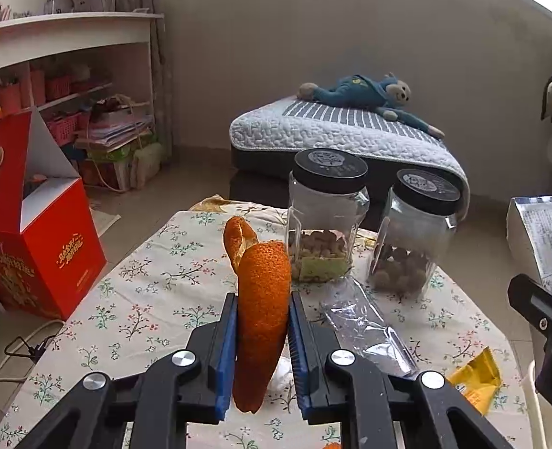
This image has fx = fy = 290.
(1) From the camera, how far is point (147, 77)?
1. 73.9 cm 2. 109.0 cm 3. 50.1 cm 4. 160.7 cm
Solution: 2.
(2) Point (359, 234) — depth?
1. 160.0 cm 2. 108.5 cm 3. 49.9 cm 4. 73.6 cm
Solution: 3.
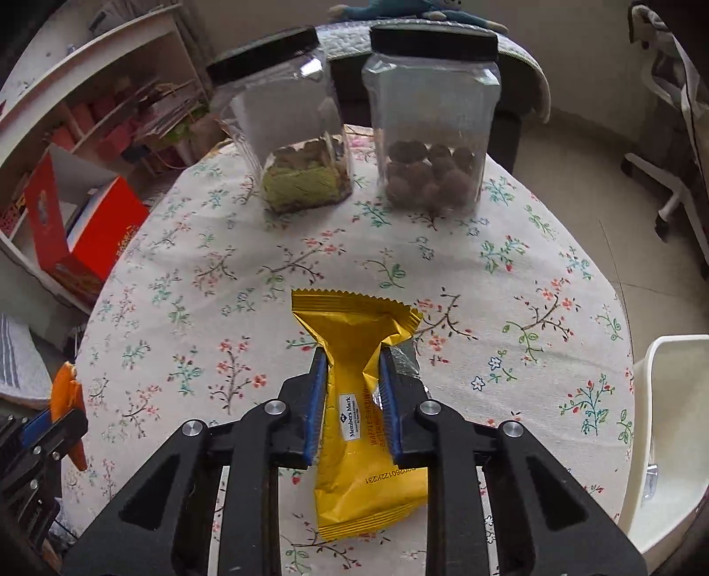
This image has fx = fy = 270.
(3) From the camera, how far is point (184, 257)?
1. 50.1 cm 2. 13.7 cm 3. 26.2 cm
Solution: 3.
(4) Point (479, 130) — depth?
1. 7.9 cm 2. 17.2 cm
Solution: 2.
